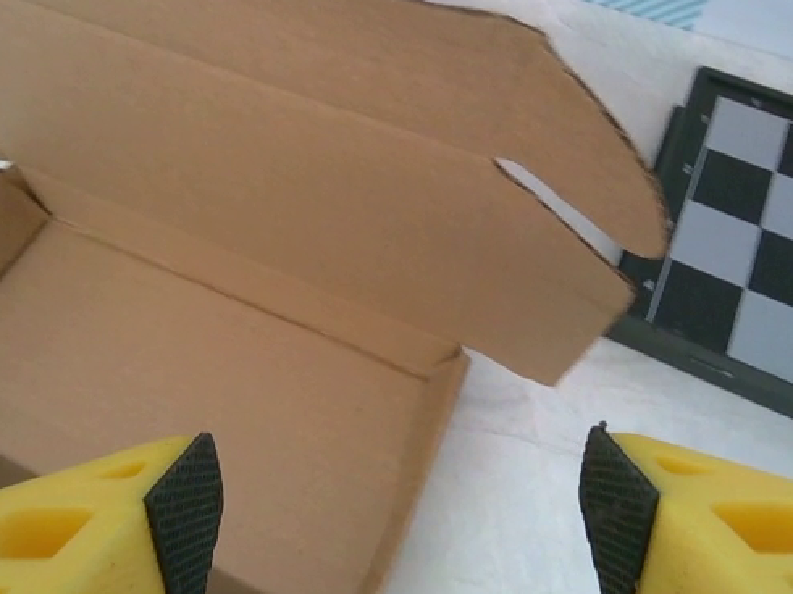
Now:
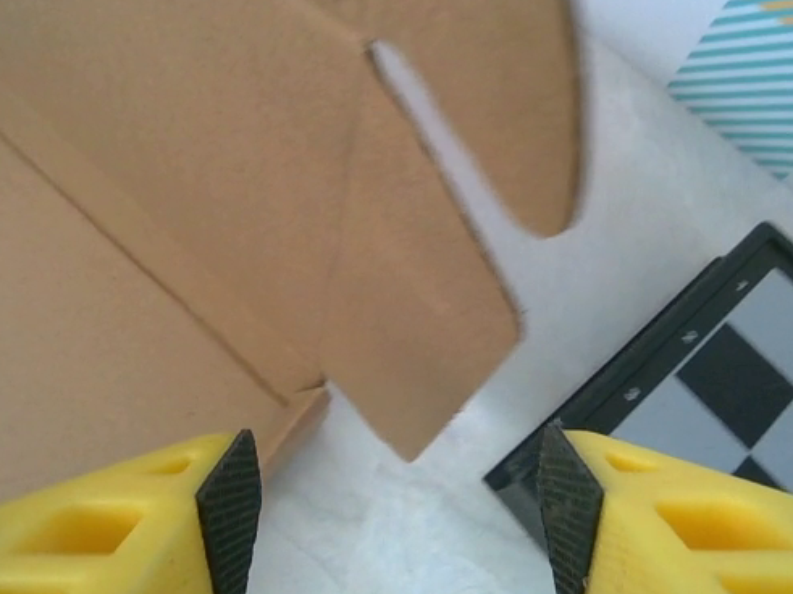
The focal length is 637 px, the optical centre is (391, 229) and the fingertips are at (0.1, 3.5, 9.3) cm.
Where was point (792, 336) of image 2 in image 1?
[758, 139]
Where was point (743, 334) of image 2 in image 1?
[725, 152]
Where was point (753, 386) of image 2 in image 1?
[756, 184]
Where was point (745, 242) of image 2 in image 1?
[694, 88]
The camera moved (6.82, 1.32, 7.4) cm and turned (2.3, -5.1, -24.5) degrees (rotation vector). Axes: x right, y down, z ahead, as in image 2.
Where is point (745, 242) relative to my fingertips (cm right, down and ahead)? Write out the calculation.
Match in image 1: (694, 88)
Lens distortion: small
Corrected for the turn = (694, 88) rotated by (-2.3, 5.1, 24.5) degrees = (792, 264)
Disparity in x = 792 − 745 = 47 px
Pixels from centre = 792 − 391 = 401 px
Depth = (focal length × move right − pixels from centre × move ahead) / disparity = (637 × 6.82 − 401 × 7.4) / 47 = (4344.34 − 2967.4) / 47 = 1376.94 / 47 = 29.3 cm
Right of the camera = (x − centre x) × depth / focal length = (745 − 391) × 29.3 / 637 = 16.3 cm
Down from the camera = (y − centre y) × depth / focal length = (242 − 229) × 29.3 / 637 = 0.6 cm
From the fingertips = (right, down, depth) − fingertips = (16.3, 0.6, 29.3) − (0.1, 3.5, 9.3) = (16.2, -2.9, 20.0) cm
If I closed now, would that point be between the fingertips? no
